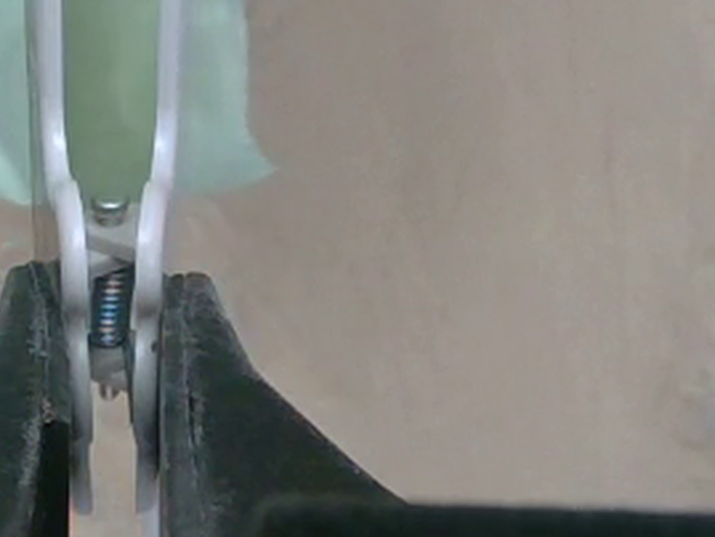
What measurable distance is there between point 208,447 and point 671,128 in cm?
36.3

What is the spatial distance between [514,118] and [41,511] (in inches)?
13.46

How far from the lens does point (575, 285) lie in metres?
0.416

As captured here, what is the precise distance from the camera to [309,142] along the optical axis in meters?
0.376

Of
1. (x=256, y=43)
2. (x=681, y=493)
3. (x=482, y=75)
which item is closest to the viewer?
(x=256, y=43)

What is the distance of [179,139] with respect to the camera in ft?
0.452

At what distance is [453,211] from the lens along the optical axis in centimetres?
39.7

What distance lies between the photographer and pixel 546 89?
0.407 m

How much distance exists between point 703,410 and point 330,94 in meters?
0.176

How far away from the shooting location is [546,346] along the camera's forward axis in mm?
413

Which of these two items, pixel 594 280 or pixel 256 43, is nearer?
pixel 256 43

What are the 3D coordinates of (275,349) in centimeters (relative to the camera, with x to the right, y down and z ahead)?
(-2.8, 2.6, 37.7)

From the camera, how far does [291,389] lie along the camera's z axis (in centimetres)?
38.0

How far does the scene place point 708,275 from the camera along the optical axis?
1.430 feet

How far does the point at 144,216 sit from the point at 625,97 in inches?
12.34

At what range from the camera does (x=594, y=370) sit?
1.382ft

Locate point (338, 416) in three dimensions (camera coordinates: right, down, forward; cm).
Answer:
(-0.8, 4.7, 38.7)

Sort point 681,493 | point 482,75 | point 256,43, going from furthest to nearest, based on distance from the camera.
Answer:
1. point 681,493
2. point 482,75
3. point 256,43

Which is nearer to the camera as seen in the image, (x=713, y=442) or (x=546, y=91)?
(x=546, y=91)

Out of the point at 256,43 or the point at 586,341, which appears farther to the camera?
the point at 586,341

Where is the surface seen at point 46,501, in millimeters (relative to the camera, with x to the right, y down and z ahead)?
(-21, 16, 78)

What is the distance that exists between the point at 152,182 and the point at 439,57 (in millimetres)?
270

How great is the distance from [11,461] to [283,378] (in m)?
0.295
